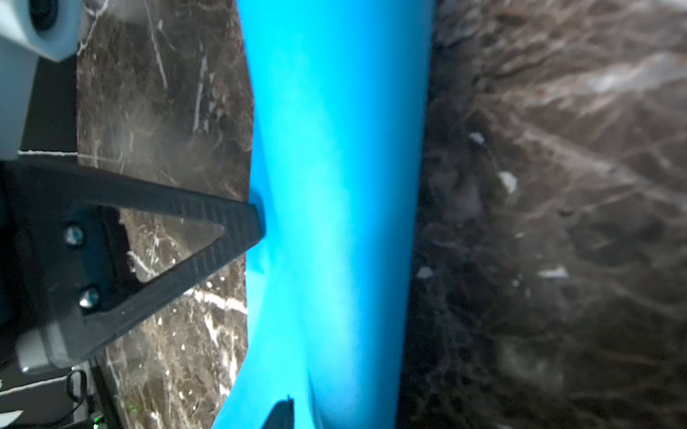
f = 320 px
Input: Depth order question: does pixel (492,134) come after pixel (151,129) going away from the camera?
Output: No.
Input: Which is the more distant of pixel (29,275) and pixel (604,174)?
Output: Pixel (29,275).
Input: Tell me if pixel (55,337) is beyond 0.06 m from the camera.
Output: Yes.
